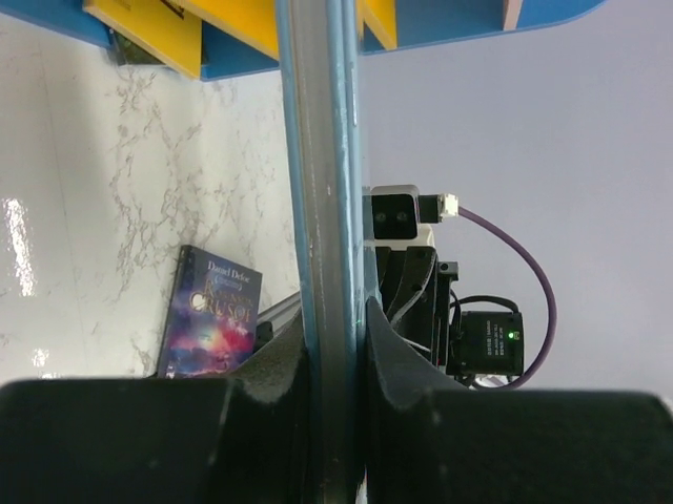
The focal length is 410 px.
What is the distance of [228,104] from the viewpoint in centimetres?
63.6

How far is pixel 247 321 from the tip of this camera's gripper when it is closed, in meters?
0.491

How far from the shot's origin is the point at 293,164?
0.080 m

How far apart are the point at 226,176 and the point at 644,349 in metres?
0.794

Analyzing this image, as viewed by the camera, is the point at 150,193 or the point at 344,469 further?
the point at 150,193

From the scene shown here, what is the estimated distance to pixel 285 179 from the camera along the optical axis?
0.823m

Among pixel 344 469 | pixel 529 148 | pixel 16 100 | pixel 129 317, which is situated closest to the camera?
pixel 344 469

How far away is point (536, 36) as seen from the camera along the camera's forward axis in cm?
71.3

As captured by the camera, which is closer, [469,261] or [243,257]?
[243,257]

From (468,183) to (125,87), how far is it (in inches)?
23.42

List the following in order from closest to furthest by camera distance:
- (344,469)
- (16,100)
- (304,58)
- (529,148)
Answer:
(304,58) → (344,469) → (16,100) → (529,148)

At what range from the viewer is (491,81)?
29.48 inches

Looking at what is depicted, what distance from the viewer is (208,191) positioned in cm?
58.9

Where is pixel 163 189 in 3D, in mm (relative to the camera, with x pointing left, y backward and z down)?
(220, -504, -79)

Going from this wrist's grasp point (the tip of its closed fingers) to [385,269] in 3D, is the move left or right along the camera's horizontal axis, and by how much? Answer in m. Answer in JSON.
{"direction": "right", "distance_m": 0.033}

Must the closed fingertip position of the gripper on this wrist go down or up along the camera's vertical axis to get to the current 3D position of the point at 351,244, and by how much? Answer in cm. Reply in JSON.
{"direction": "up", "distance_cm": 2.1}

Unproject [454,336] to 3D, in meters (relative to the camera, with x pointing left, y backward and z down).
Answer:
(-0.098, -0.360, 0.072)

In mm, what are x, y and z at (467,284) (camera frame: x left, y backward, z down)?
(-252, -831, 61)

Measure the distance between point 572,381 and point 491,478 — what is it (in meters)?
0.913

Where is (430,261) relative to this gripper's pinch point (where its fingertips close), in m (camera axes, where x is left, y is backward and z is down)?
(-0.066, -0.151, -0.013)

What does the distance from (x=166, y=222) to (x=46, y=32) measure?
219mm

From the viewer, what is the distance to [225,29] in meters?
0.396

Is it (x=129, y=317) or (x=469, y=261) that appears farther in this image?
(x=469, y=261)

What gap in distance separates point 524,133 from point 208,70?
54.8 centimetres

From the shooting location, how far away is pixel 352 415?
93mm

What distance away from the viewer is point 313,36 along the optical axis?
0.238 feet

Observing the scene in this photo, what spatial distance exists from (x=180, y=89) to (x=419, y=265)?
0.417 metres
